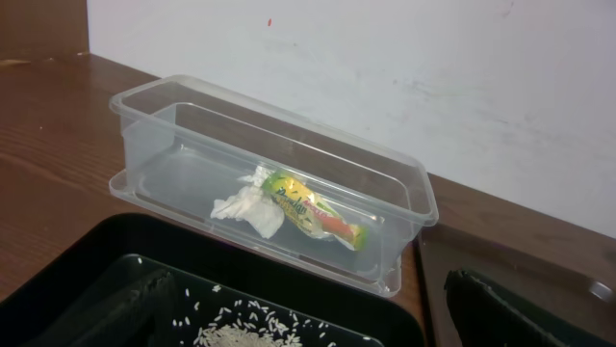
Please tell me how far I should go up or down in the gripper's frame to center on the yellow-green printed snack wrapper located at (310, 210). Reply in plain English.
The gripper should go 0.088 m down.

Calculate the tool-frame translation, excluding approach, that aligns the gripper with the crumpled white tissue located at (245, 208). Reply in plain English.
Move the gripper 0.066 m left and 0.101 m down.

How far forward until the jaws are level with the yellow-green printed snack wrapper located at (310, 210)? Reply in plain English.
Still 0.179 m.

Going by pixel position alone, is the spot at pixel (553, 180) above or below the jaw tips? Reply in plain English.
The spot at pixel (553, 180) appears above the jaw tips in the photo.

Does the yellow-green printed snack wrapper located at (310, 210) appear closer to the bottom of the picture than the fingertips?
No.

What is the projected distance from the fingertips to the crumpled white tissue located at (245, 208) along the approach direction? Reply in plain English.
0.203 m.

